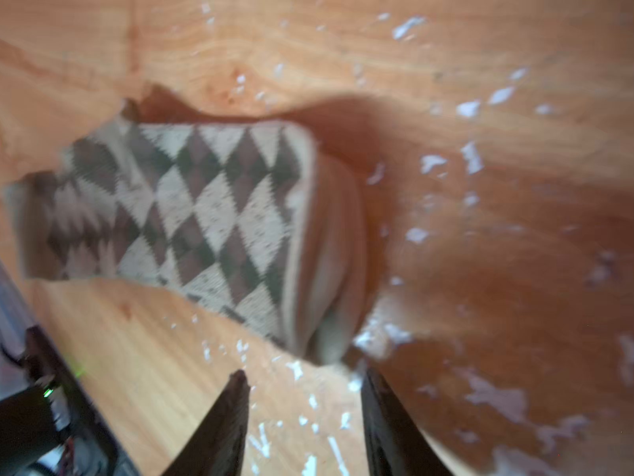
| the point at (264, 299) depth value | 11.3 cm |
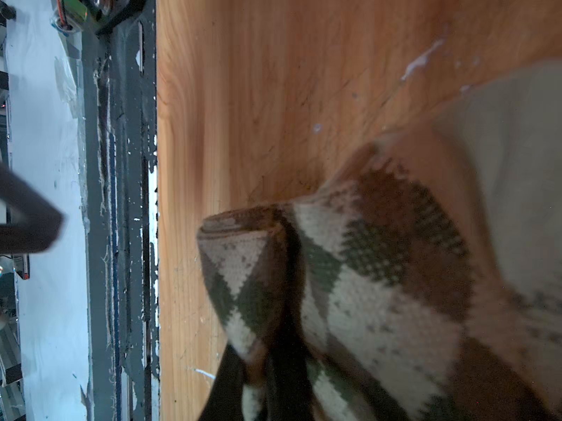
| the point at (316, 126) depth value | 9.2 cm |
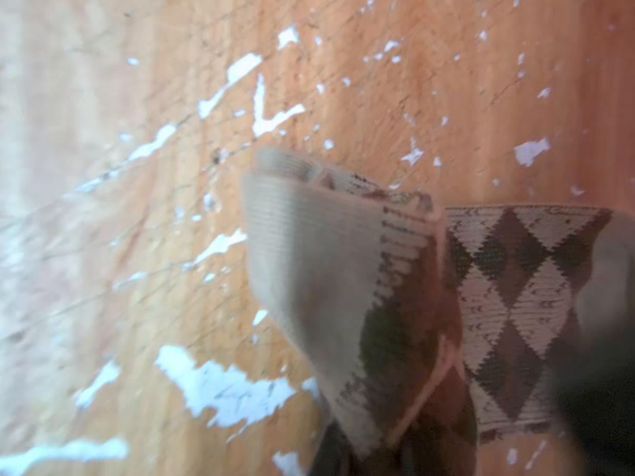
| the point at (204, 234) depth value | 10.5 cm |
